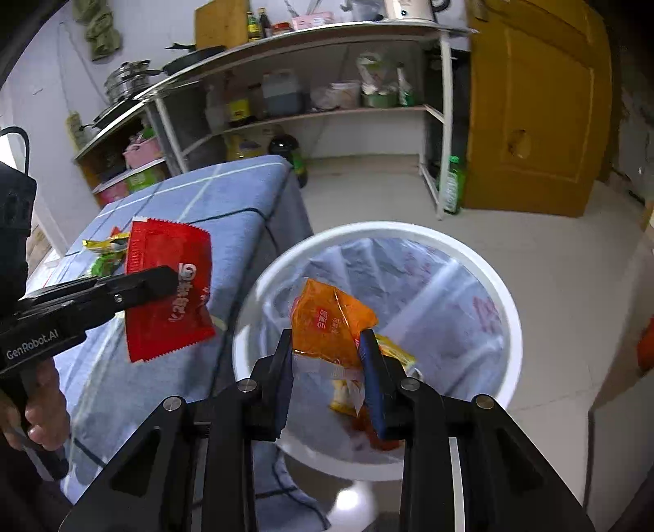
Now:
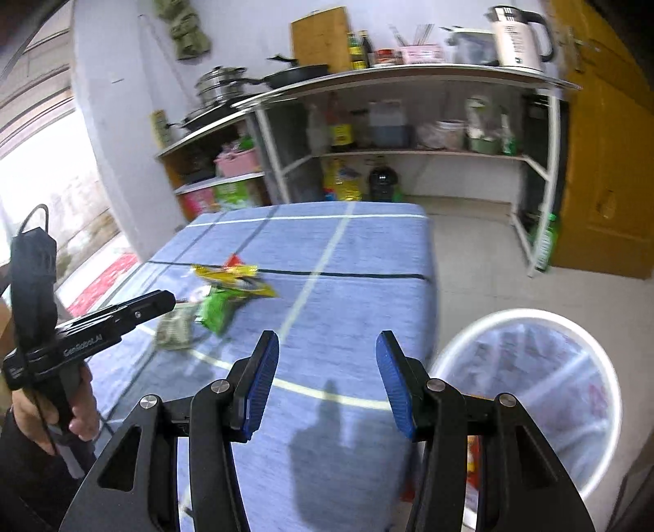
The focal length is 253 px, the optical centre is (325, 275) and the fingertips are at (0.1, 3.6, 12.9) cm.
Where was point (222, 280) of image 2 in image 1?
[102, 247]
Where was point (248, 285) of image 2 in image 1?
[120, 246]
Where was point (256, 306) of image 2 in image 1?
[128, 263]
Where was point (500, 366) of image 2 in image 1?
[364, 291]
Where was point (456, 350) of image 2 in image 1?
[276, 268]
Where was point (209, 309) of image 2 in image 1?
[95, 274]
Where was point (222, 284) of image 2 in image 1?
[103, 251]
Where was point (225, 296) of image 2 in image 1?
[104, 259]
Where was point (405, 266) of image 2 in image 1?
[244, 204]
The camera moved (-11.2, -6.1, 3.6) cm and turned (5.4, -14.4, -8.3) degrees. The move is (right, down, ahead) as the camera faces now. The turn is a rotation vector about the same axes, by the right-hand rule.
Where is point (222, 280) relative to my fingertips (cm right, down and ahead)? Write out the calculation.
In image 1: (102, 247)
Lens distortion: too large to triangulate
Depth ≈ 29.9 cm
Right of the camera ≈ -13.0 cm
Down from the camera ≈ 0.7 cm
Offset = (right, down, depth) − fingertips = (-13.0, 0.7, 29.9) − (0.1, 3.6, 12.9) = (-13.1, -2.9, 17.0) cm
If I closed now, would that point be between the fingertips? no
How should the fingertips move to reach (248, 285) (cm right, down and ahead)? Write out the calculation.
In image 1: (120, 246)
Lens distortion: too large to triangulate
Depth ≈ 29.4 cm
Right of the camera ≈ -9.2 cm
Down from the camera ≈ 1.2 cm
Offset = (right, down, depth) − fingertips = (-9.2, 1.2, 29.4) − (0.1, 3.6, 12.9) = (-9.3, -2.4, 16.5) cm
If I closed now, would that point be between the fingertips? no
